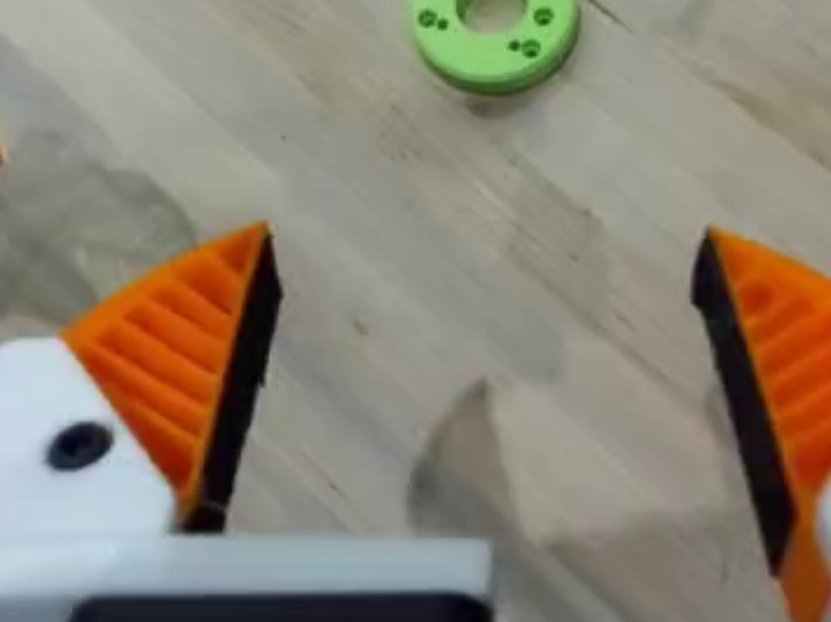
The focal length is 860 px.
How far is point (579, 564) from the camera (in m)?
0.387
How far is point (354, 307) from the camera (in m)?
0.429
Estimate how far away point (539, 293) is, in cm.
42.2
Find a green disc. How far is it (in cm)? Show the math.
Pixel: (495, 64)
Edge pixels: (410, 14), (579, 14)
Span in the image = 579 - 410 = 169 px
Actual span ≈ 8.8 cm
Distance from the camera = focal length × actual span / span in the image = 860 × 8.8 / 169 = 44.8 cm
